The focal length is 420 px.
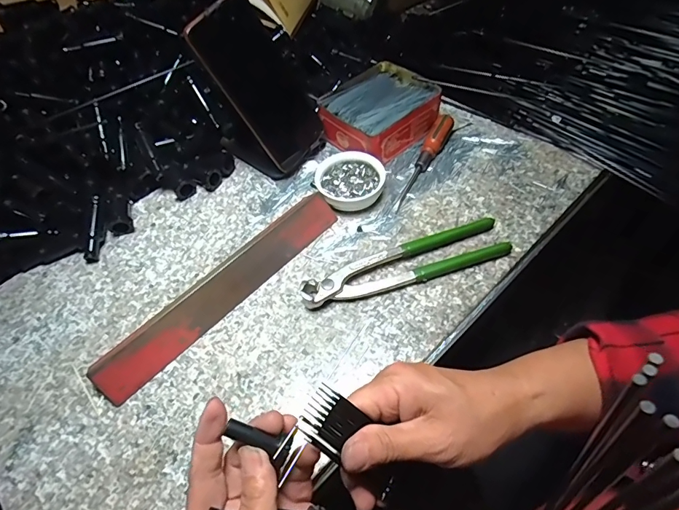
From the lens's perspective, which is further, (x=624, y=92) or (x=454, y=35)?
(x=454, y=35)

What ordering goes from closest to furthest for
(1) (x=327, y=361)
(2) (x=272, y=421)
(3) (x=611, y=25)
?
1. (2) (x=272, y=421)
2. (1) (x=327, y=361)
3. (3) (x=611, y=25)

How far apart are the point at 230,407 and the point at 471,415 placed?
7.44 inches

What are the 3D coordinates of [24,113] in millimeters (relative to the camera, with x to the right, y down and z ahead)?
(-344, -154, 463)

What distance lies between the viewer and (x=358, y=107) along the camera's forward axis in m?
0.50

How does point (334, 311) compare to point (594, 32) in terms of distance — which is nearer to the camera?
point (334, 311)

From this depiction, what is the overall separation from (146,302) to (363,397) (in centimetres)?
25.0

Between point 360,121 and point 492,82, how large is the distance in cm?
17.4

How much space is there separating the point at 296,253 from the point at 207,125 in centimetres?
21.9

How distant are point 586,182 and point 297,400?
0.38 meters

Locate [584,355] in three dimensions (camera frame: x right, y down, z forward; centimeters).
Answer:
(16.8, 6.9, 29.1)

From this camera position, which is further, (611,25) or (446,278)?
(611,25)

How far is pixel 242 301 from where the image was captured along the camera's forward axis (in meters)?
0.40

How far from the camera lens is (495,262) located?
402 millimetres

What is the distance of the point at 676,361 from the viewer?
0.931 ft

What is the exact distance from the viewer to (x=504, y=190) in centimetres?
45.8

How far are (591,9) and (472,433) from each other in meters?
0.55

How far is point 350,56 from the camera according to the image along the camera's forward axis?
1.971ft

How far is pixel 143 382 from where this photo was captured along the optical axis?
1.165 ft

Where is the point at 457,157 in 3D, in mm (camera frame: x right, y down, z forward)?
(138, -114, 493)

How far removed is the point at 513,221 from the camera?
0.43 metres

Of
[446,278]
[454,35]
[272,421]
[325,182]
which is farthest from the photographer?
[454,35]

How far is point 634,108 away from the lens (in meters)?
0.47
